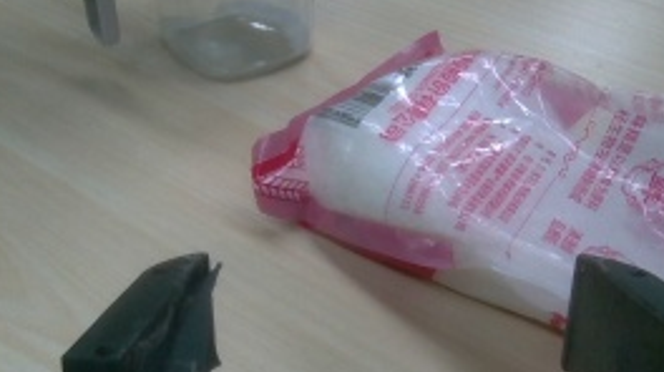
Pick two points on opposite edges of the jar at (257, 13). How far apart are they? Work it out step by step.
Real size ≈ 7.3 cm
Opposite edges: (159, 13), (310, 13)
Apparent size = 310 - 159 = 151 px
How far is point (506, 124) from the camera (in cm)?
20.1
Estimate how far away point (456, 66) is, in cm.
21.4
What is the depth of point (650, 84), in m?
0.316
